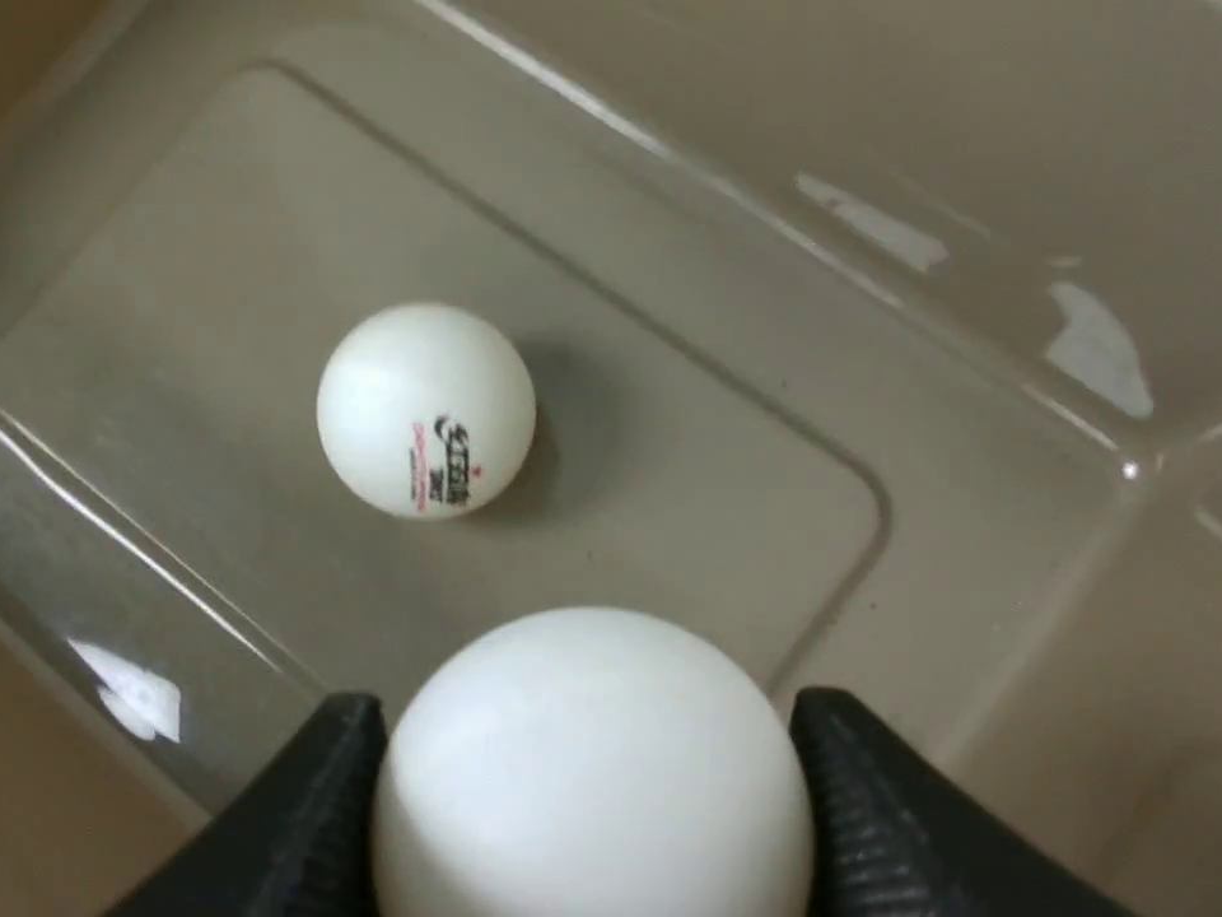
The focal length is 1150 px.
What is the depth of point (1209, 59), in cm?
14.2
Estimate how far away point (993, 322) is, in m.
0.220
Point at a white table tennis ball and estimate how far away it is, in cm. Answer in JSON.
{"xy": [592, 785], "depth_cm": 8.3}
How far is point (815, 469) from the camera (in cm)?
22.0
